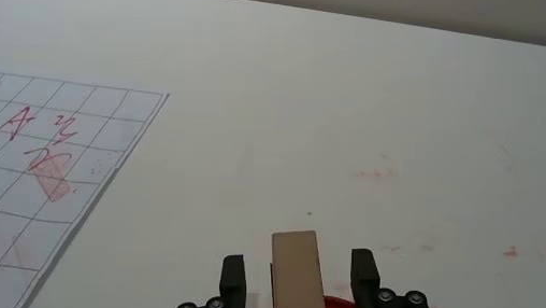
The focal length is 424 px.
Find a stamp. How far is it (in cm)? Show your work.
Position in the image: (299, 290)
Edges: (274, 297), (323, 290)
Size in pixels = √((323 − 274)² + (297 − 290)²) = 49 px
Physical size ≈ 1.8 cm
Depth = focal length × physical size / size in pixels = 424 × 1.8 / 49 = 15.6 cm
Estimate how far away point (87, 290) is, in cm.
19.4
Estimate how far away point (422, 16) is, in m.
0.369
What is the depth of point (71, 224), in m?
0.219
